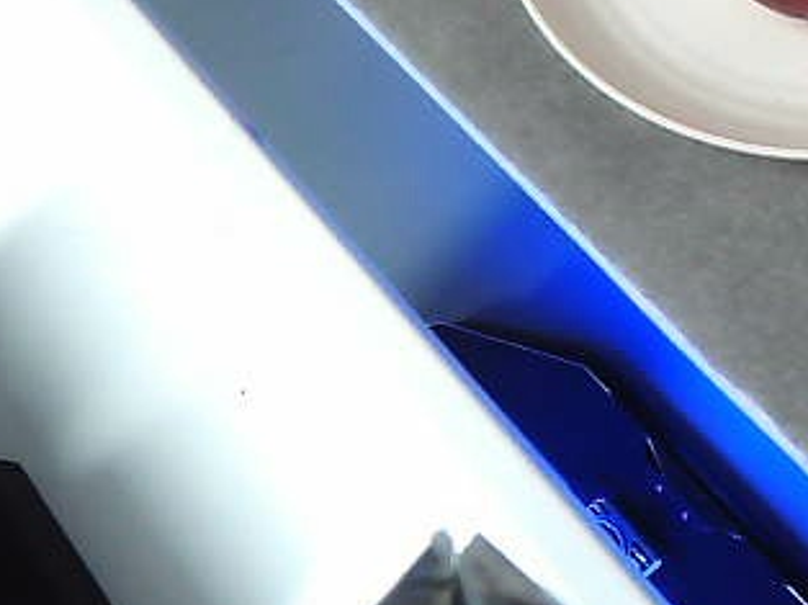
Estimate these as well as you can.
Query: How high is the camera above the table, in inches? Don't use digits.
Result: Twelve inches.
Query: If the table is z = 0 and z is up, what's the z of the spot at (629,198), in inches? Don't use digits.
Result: Zero inches.
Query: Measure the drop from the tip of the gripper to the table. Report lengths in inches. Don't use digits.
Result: Seven inches.
